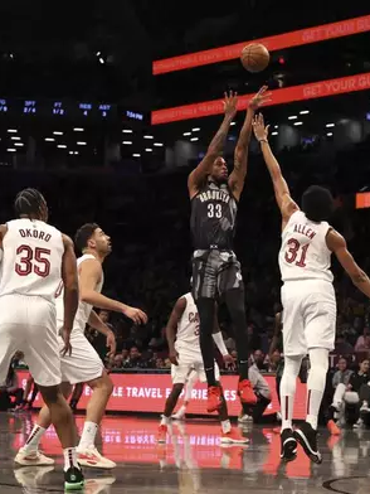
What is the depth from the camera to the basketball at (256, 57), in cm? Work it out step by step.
Edge pixels: (255, 42), (255, 73)
Real size parallel to the image plane ≈ 29.5 cm
Apparent size = 73 - 42 = 31 px
Focal length ≈ 1010 px
Depth = focal length × real size / apparent size = 1010 × 29.5 / 31 = 961.1 cm
